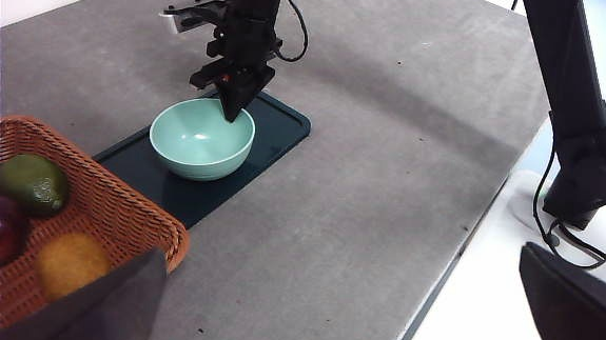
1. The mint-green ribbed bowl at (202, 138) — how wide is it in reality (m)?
0.121 meters.
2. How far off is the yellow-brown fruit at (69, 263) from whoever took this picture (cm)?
42.9 centimeters.
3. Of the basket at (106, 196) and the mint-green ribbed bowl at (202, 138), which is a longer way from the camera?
The mint-green ribbed bowl.
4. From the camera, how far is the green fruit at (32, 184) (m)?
0.485 meters.
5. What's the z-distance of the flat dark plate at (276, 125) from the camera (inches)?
26.8 inches.
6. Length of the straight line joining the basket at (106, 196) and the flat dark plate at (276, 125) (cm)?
25.0 centimeters.
